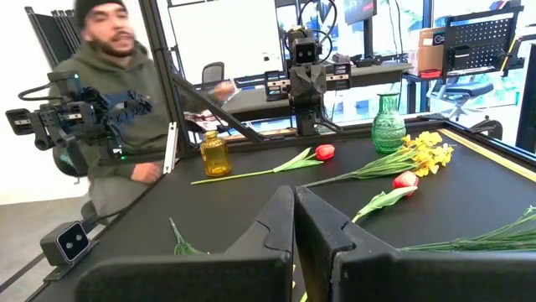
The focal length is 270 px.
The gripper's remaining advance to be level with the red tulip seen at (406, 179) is 29.0 cm.
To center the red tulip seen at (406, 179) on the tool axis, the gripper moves 20.2 cm to the right and 14.0 cm down.
